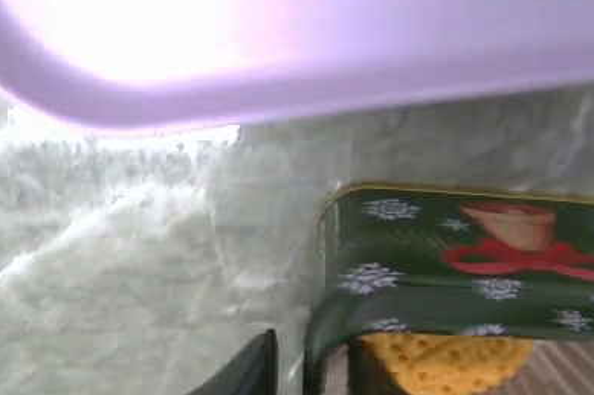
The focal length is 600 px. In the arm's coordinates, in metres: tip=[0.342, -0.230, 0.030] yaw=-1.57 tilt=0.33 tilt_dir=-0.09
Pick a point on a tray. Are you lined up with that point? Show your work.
Tray: pixel (384, 16)
Where the gripper would land: (312, 307)
Error right in the picture ≈ 0.016 m
Error up in the picture ≈ 0.076 m
Picture right, in the arm's axes = (cos(yaw), sin(yaw)) = (cos(-1.57), sin(-1.57)) = (0.001, -1.000)
Picture up, in the arm's axes = (-sin(yaw), cos(yaw)) = (1.000, 0.001)
Move = error right × picture right + error up × picture up = 0.016 × (0.001, -1.000) + 0.076 × (1.000, 0.001) = (0.076, -0.016) m
Target = tip + move = (0.342, -0.230) + (0.076, -0.016) = (0.418, -0.246) m
Length of the move = √(0.076² + (-0.016)²) = 0.078 m
Lined up (within 0.02 m)? 0.078 ≥ 0.02, so no
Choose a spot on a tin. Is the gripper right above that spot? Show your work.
Tin: pixel (536, 275)
Where the gripper would land: (312, 307)
Error right in the picture ≈ 0.041 m
Error up in the picture ≈ 0.039 m
Picture right, in the arm's axes = (cos(yaw), sin(yaw)) = (cos(-1.57), sin(-1.57)) = (0.001, -1.000)
Picture up, in the arm's axes = (-sin(yaw), cos(yaw)) = (1.000, 0.001)
Move = error right × picture right + error up × picture up = 0.041 × (0.001, -1.000) + 0.039 × (1.000, 0.001) = (0.039, -0.041) m
Target = tip + move = (0.342, -0.230) + (0.039, -0.041) = (0.381, -0.271) m
Length of the move = √(0.039² + (-0.041)²) = 0.057 m
Lined up (within 0.02 m)? 0.057 ≥ 0.02, so no
